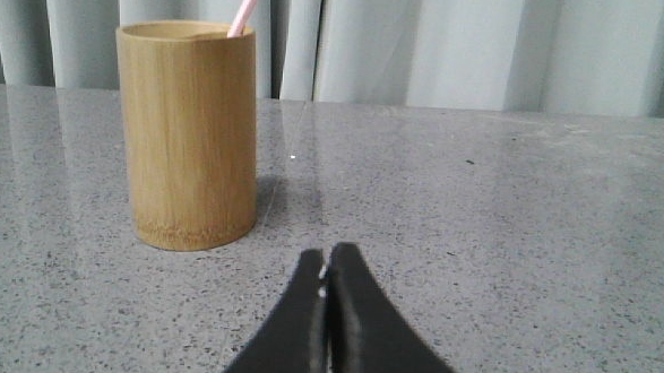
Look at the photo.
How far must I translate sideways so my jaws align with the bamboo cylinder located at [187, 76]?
Best guess: 8.0 cm left.
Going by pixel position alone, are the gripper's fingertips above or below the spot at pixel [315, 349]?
The gripper's fingertips appear above the spot at pixel [315, 349] in the 2D image.
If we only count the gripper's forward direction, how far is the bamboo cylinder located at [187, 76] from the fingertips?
Around 19.9 cm forward.
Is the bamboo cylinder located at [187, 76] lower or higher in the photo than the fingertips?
The bamboo cylinder located at [187, 76] is higher in the photo.
